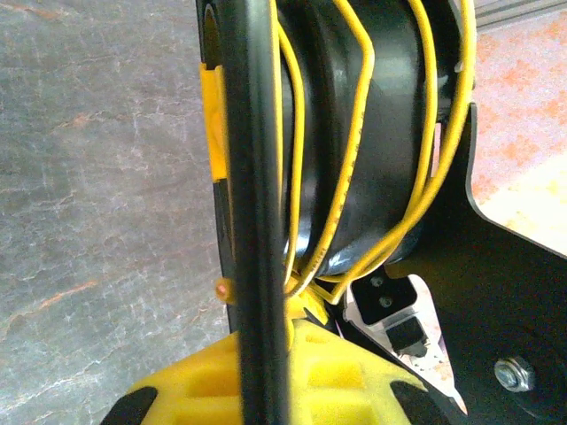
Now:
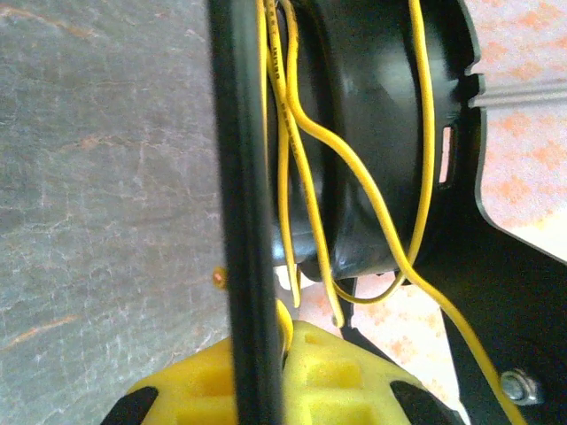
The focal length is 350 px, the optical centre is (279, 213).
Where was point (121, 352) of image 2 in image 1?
[146, 311]
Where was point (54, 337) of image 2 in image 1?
[79, 300]
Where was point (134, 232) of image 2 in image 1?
[140, 201]
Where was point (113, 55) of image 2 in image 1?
[89, 31]
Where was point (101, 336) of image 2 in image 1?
[124, 298]
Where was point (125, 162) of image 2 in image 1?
[120, 135]
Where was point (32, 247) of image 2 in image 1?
[43, 223]
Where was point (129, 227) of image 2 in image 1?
[135, 196]
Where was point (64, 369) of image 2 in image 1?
[94, 327]
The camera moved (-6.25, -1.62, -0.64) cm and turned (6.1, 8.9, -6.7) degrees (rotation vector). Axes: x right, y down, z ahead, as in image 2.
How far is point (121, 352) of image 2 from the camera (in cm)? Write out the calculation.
Same point in image 1: (146, 311)
Lens distortion: small
Without the rotation = (146, 311) rotated by (-6.1, -8.9, 6.7) degrees = (58, 341)
Disparity in x = 58 − 121 = -63 px
Pixels from centre = 58 − 279 = -221 px
Depth = (focal length × move right − pixels from centre × move ahead) / disparity = (350 × (-6.25) − (-221) × (-0.64)) / (-63) = (-2187.5 − 141.44) / (-63) = -2328.94 / (-63) = 37.0 cm
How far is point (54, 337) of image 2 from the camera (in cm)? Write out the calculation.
Same point in image 1: (79, 300)
Lens distortion: small
Without the rotation = (79, 300) rotated by (-6.1, -8.9, 6.7) degrees = (-22, 322)
Disparity in x = -22 − 54 = -76 px
Pixels from centre = -22 − 279 = -301 px
Depth = (focal length × move right − pixels from centre × move ahead) / disparity = (350 × (-6.25) − (-301) × (-0.64)) / (-76) = (-2187.5 − 192.64) / (-76) = -2380.14 / (-76) = 31.3 cm
